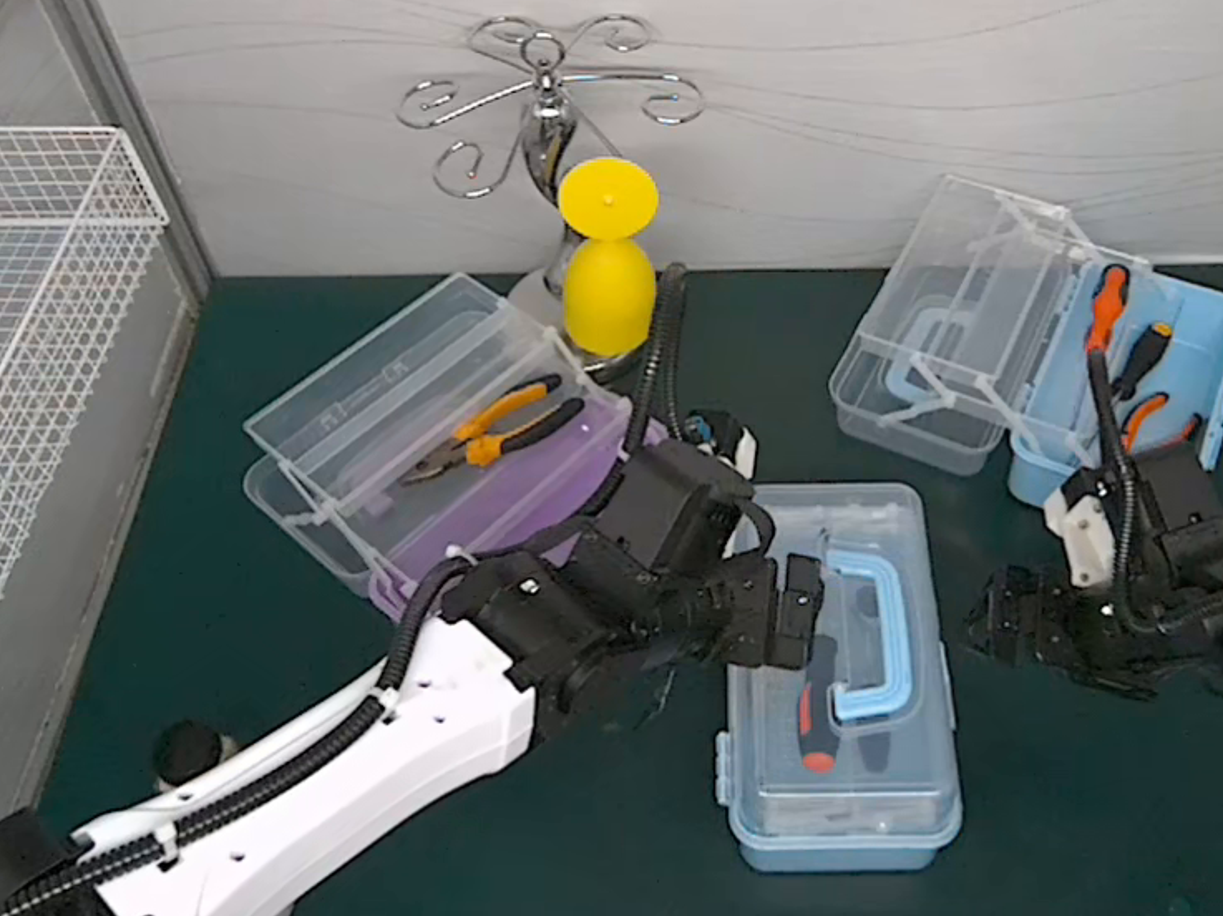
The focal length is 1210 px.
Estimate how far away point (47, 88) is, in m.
0.998
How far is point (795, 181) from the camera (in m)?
1.147
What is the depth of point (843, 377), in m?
1.098
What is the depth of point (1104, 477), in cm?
73.9
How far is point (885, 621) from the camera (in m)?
0.852
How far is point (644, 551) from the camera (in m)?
0.598
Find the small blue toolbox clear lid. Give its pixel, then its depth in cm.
(953, 359), 103.9 cm
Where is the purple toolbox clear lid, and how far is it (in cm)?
(458, 400), 99.8 cm
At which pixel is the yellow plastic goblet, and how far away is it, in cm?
(611, 284), 98.4 cm
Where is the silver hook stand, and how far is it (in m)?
(531, 120), 0.966 m
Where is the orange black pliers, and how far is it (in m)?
(501, 427), 0.994 m
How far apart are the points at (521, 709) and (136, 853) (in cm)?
15.6
